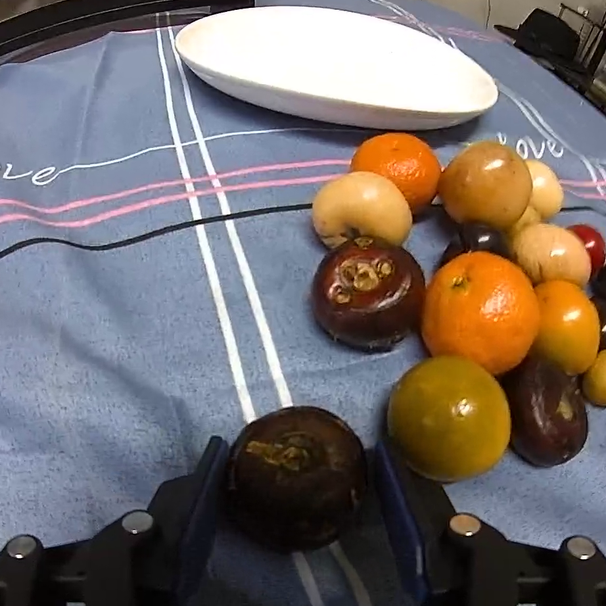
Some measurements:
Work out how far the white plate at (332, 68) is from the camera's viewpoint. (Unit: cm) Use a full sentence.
The camera sees the white plate at (332, 68) at a depth of 27.9 cm.
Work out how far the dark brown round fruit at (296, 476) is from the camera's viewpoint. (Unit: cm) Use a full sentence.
The camera sees the dark brown round fruit at (296, 476) at a depth of 10.3 cm.
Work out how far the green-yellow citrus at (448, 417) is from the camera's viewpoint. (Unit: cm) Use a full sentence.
The camera sees the green-yellow citrus at (448, 417) at a depth of 10.9 cm.
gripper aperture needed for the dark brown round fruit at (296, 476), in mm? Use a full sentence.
Measured across, the dark brown round fruit at (296, 476) comes to 39 mm.
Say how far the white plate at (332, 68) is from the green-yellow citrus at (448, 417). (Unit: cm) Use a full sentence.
The actual distance between the white plate at (332, 68) and the green-yellow citrus at (448, 417) is close to 30.4 cm.
